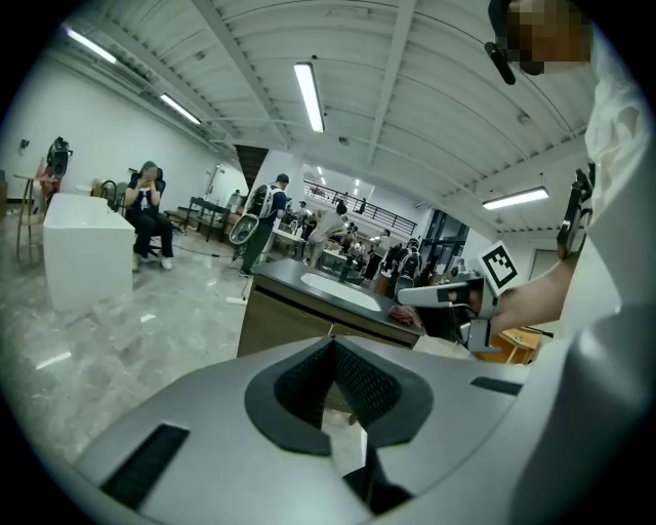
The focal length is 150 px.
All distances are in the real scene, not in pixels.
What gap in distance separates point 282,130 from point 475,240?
5.870m

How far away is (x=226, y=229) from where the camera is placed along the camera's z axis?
343.9cm

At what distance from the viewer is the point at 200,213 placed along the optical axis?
3372 mm

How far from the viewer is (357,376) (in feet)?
0.261

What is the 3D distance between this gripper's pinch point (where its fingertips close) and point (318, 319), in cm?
55.6

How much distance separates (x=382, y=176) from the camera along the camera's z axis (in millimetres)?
3048

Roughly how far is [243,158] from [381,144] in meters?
4.136

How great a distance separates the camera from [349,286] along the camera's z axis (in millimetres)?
981

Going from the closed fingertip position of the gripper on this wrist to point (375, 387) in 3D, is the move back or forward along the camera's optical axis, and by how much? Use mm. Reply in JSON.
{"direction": "back", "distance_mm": 44}

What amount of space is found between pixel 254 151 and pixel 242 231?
10.659 ft

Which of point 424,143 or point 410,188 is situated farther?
point 410,188

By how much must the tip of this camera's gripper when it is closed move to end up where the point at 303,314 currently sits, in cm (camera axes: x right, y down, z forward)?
(-12.5, 17.6, 51.8)

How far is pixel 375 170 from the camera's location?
3.042 metres

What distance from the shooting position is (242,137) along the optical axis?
3163mm

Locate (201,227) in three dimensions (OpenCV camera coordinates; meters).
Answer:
(-3.383, -0.861, 3.275)

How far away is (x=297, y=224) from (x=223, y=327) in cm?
269.1

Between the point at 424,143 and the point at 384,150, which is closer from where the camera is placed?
the point at 424,143

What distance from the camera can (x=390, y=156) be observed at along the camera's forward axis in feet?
8.369

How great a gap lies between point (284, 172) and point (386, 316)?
380.0 centimetres

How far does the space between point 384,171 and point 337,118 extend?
1520mm

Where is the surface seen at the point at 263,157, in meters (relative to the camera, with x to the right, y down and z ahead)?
(-1.921, -2.920, 3.707)

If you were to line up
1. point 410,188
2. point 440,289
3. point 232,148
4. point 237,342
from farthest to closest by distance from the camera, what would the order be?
point 232,148 > point 410,188 > point 237,342 > point 440,289

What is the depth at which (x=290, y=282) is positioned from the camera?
2.108 ft

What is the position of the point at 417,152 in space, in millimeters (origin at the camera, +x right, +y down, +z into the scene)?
(1428, -1798, 2067)

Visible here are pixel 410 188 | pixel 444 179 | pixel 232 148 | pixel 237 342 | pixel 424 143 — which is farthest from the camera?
pixel 232 148

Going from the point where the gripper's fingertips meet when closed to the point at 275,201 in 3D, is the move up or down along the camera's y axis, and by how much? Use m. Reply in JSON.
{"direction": "up", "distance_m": 0.895}
